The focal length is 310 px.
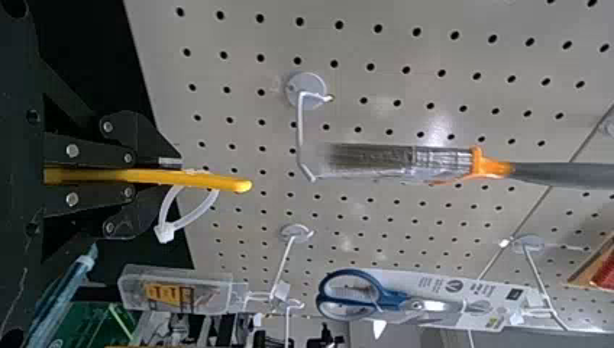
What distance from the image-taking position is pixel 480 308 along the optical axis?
1.039 ft

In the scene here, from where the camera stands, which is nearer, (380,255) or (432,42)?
(432,42)

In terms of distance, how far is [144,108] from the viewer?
290 millimetres

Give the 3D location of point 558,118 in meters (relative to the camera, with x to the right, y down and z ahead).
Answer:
(0.223, -0.049, 0.275)

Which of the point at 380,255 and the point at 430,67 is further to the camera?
the point at 380,255

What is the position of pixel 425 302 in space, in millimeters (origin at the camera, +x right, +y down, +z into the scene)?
(116, 127, 307)

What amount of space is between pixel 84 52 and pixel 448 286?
0.39 metres

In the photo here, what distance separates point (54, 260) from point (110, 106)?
246 mm

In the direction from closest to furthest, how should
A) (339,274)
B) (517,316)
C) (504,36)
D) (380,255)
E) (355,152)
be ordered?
1. (355,152)
2. (504,36)
3. (339,274)
4. (517,316)
5. (380,255)

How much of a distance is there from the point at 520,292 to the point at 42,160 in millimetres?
384

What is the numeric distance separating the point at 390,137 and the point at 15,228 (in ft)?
0.87

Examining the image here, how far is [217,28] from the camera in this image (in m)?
0.23

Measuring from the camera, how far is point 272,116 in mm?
279

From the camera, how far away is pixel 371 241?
1.273 ft

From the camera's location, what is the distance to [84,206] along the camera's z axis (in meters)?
0.10

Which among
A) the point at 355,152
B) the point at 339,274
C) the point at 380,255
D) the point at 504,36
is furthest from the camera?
the point at 380,255

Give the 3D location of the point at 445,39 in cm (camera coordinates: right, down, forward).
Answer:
(10.4, -10.0, 23.4)

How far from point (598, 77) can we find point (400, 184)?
0.593 ft

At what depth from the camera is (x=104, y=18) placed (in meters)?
0.24

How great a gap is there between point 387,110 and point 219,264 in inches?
11.93

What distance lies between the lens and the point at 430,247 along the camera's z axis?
393mm

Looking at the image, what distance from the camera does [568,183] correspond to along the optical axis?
0.624 ft

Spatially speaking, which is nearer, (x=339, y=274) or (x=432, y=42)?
(x=432, y=42)
